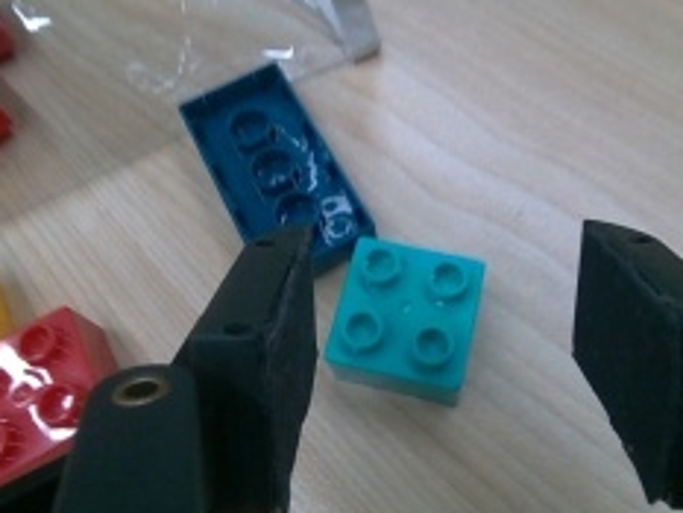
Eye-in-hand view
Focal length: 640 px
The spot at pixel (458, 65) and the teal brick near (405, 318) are 9.2 centimetres apart.
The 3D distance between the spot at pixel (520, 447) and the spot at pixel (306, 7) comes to 15.3 centimetres.
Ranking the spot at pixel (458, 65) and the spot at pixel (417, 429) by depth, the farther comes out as the spot at pixel (458, 65).
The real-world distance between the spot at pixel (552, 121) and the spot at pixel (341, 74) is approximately 6.7 centimetres.
